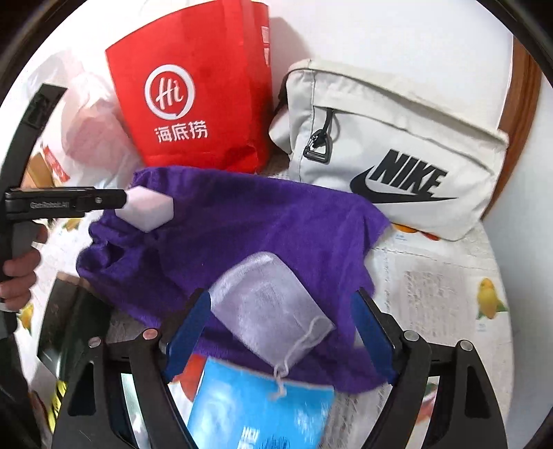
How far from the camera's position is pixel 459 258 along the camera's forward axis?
0.733ft

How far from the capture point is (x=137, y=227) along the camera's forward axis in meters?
0.224

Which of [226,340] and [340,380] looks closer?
[340,380]

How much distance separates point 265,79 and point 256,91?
43 millimetres

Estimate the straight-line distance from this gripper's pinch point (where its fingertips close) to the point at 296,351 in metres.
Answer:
0.064

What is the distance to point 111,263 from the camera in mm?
215

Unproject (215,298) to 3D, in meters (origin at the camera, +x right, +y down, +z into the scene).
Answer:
(-0.061, 0.059, 0.186)

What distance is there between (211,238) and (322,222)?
13.4 centimetres

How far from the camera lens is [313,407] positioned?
0.320 feet

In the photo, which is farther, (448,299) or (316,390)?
(448,299)

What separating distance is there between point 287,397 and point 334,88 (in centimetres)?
28.2

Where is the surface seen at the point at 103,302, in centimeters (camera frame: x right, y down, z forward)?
(-20.4, 7.8, 17.2)

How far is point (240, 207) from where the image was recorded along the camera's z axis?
0.902 feet

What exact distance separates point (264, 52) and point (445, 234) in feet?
1.200

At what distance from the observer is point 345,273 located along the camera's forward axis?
195 mm

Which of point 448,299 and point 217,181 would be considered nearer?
point 448,299

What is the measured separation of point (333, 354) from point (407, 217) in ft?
0.625

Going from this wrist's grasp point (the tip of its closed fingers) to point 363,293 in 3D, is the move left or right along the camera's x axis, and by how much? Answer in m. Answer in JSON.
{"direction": "right", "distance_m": 0.041}

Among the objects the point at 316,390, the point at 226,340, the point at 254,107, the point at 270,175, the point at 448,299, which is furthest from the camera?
the point at 270,175

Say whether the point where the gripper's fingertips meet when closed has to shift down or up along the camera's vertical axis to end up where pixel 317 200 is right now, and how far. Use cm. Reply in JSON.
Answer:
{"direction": "up", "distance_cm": 7.9}

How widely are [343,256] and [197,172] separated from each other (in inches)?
8.95

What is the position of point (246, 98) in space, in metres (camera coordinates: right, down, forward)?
(-0.042, -0.168, 0.220)

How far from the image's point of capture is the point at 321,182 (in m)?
0.256

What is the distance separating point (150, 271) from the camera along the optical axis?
20.9cm

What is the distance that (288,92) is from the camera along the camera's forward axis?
0.710 feet

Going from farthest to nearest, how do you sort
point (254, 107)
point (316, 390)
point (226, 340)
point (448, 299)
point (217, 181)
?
1. point (217, 181)
2. point (254, 107)
3. point (448, 299)
4. point (226, 340)
5. point (316, 390)

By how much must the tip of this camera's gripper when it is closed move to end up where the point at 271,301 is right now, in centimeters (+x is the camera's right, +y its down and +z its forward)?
(-1.0, 2.3, 5.4)
